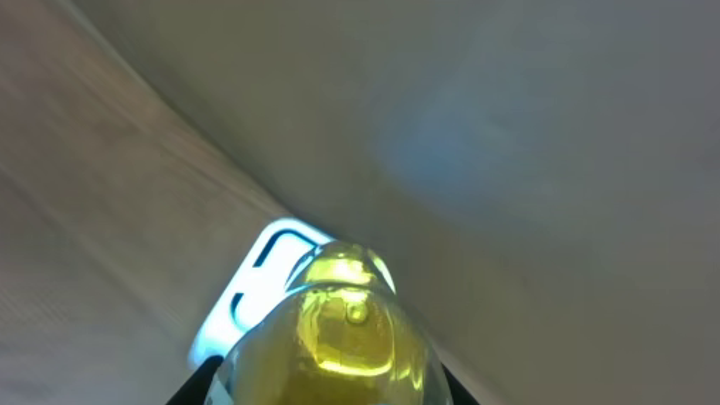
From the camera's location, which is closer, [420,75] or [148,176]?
[420,75]

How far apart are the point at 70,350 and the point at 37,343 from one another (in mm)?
23

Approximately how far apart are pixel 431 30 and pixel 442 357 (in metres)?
0.295

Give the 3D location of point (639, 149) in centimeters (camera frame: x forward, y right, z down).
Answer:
(25.3, 15.0, -2.8)

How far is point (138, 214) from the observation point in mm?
401

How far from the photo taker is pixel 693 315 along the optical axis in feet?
0.929

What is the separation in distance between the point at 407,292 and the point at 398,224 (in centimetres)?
7.9

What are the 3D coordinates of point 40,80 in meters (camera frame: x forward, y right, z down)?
(0.442, -0.318, -0.122)

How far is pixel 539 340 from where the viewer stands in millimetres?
370

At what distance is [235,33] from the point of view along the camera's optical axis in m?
0.404

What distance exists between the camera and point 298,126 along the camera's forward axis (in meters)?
0.415

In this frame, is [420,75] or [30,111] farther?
[30,111]

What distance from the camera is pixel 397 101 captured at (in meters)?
0.334

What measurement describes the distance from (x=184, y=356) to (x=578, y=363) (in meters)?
0.307

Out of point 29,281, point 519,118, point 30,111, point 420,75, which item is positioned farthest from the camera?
point 30,111

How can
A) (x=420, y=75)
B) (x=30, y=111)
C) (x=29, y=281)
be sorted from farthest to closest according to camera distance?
1. (x=30, y=111)
2. (x=29, y=281)
3. (x=420, y=75)

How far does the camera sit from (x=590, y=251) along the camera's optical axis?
302 millimetres

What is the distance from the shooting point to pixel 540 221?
0.314 meters

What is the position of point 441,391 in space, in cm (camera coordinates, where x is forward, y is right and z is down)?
(8.0, 1.4, 3.3)

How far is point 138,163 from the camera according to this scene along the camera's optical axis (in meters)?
0.430

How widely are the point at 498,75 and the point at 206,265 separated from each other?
0.281 metres

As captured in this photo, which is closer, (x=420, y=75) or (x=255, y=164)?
(x=420, y=75)

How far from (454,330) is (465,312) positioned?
0.104ft
